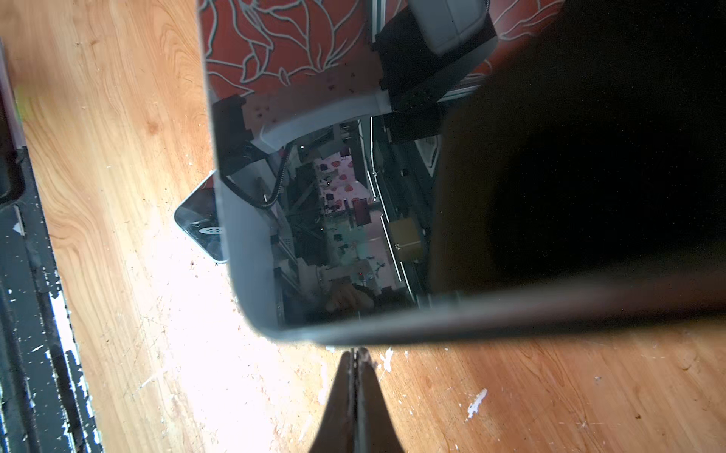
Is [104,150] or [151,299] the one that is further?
[104,150]

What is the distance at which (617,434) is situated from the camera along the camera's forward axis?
24.1 cm

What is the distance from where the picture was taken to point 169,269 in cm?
24.4

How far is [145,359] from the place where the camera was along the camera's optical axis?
0.737 ft

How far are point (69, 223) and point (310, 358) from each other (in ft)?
0.864

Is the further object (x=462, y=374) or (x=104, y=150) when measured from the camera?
(x=104, y=150)

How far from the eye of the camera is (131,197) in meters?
0.257

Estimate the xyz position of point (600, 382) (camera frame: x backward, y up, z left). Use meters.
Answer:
(-0.251, -0.151, -0.243)

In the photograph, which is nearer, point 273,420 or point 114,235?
point 273,420

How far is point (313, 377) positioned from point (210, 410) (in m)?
0.090

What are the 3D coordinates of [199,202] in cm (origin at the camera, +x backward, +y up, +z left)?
(-25.2, 1.5, 15.3)

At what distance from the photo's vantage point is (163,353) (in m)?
0.227

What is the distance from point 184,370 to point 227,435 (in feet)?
0.208

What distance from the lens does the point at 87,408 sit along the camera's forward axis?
0.214 m

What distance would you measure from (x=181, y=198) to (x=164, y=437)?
0.648 ft

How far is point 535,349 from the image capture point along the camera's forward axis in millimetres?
254

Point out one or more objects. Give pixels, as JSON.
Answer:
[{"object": "bare phone", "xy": [314, 215]}]

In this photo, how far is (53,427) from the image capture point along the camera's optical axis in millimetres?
210
